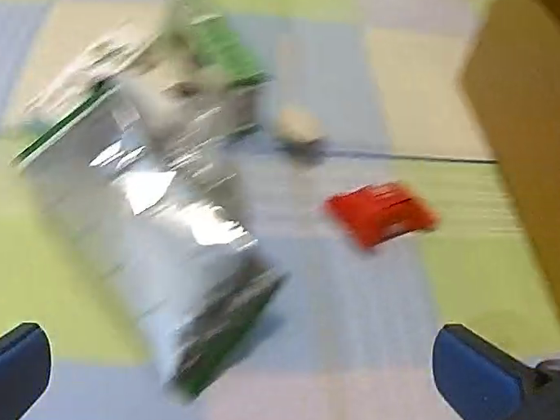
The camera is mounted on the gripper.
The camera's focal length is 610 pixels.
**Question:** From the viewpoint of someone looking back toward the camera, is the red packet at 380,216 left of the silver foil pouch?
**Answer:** Yes.

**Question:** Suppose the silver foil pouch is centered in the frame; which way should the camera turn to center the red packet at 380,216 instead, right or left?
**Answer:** Right.

